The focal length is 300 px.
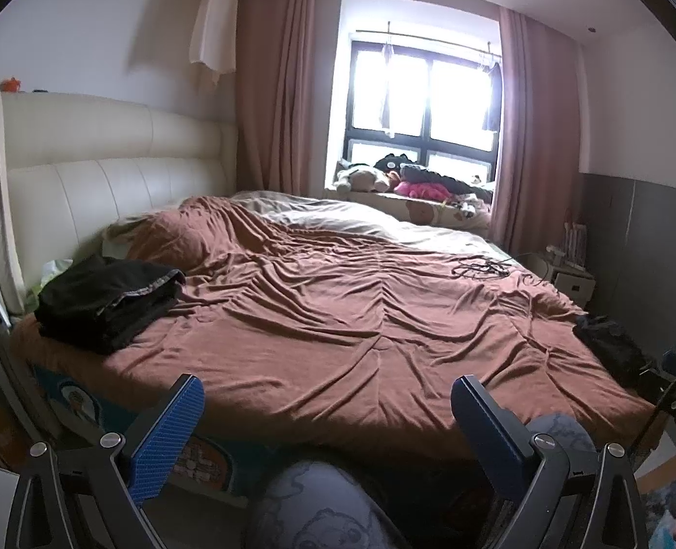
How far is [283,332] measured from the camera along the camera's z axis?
556mm

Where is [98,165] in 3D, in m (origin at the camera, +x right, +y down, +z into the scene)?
(-0.843, -0.404, 0.746)

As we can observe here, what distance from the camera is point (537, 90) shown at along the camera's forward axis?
1.409m

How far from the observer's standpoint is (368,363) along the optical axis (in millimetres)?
485

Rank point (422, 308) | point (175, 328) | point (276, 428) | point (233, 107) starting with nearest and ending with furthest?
point (276, 428)
point (175, 328)
point (422, 308)
point (233, 107)

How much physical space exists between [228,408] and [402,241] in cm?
105.2

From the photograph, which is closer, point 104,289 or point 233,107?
point 104,289

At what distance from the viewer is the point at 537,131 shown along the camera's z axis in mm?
1511

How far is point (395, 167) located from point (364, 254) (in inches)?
59.83

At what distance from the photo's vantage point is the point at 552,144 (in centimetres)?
152.8

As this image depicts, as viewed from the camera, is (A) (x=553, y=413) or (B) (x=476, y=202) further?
(B) (x=476, y=202)

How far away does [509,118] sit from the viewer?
1527mm

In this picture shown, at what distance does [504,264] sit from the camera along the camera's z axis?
1.108m

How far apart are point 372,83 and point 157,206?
7.018 feet

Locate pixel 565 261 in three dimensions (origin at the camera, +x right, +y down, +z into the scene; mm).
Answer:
(1514, -104, 1546)

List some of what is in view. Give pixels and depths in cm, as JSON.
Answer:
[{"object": "cream headboard", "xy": [103, 155], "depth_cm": 76.9}, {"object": "wrinkled brown cover", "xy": [347, 320], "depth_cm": 62.5}]

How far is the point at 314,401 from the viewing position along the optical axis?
387 millimetres

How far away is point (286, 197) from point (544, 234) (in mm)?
1742
